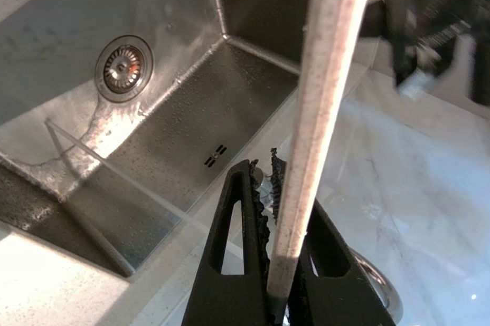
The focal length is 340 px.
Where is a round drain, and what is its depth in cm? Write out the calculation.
Location: (124, 61)
Opposite edges: (108, 99), (139, 38)
Apparent span = √((139 - 108)² + (99 - 38)²) = 68 px
Real span ≈ 11.2 cm
Distance = focal length × real span / apparent span = 340 × 11.2 / 68 = 56.0 cm
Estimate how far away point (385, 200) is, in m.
0.636
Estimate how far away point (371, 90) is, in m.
0.750
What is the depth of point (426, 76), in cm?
34.5
